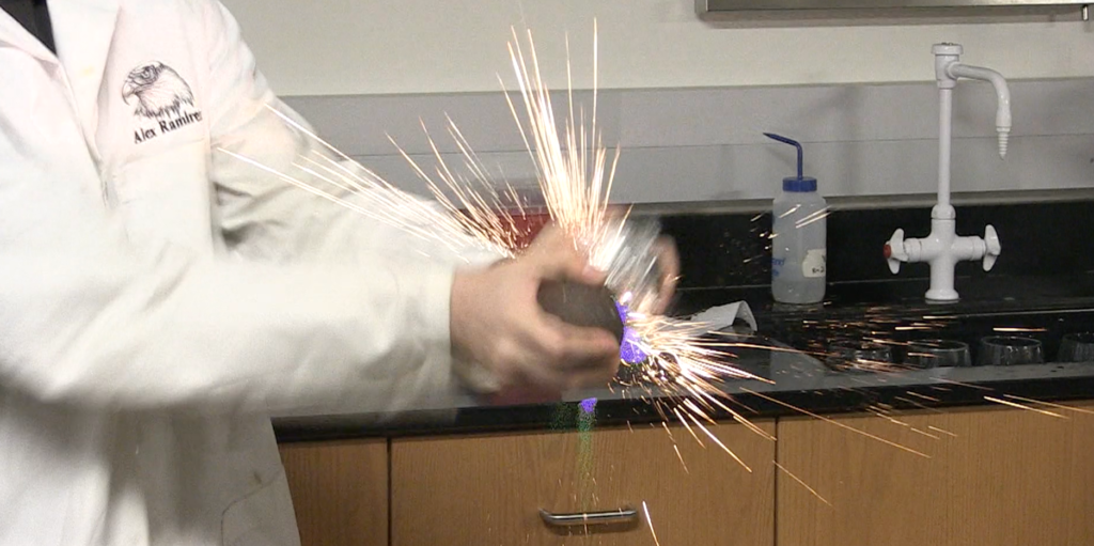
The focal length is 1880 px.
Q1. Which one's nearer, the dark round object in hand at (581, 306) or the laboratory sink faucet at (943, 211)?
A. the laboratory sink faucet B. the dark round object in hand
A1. B

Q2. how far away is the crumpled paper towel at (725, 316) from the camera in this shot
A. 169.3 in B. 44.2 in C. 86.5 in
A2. C

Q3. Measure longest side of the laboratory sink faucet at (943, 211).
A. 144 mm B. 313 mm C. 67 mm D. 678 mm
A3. B

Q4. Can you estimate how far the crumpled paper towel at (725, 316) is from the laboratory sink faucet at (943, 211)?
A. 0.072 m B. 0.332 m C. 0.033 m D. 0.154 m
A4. B

